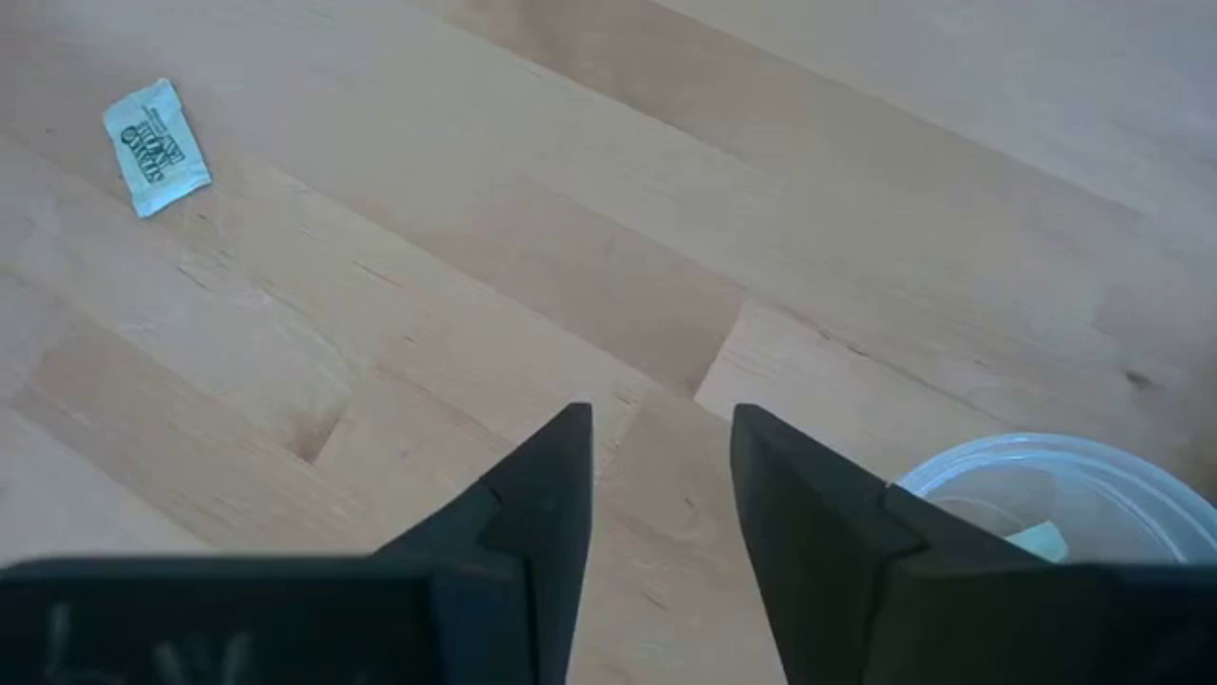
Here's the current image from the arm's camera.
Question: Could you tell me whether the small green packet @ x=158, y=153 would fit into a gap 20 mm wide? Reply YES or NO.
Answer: NO

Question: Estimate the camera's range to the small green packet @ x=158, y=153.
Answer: 10.7 in

